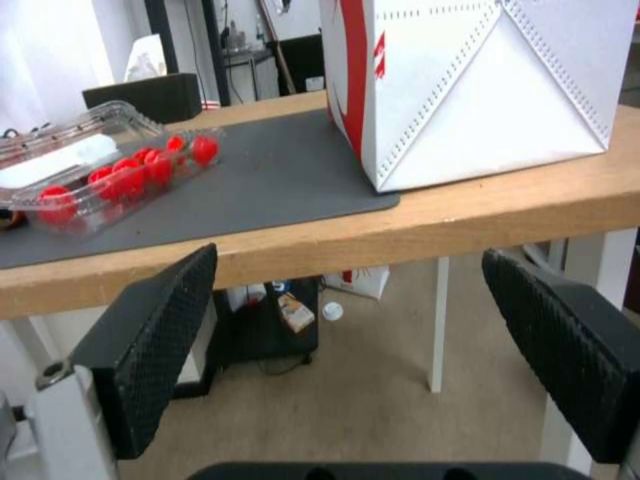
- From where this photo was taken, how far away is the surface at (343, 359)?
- About 122.1 centimetres.
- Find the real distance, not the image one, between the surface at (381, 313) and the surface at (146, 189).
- About 118.0 centimetres.
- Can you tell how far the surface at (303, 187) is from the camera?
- About 30.8 centimetres.
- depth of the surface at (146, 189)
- About 33.1 centimetres.
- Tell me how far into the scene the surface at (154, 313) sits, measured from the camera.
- About 7.9 centimetres.
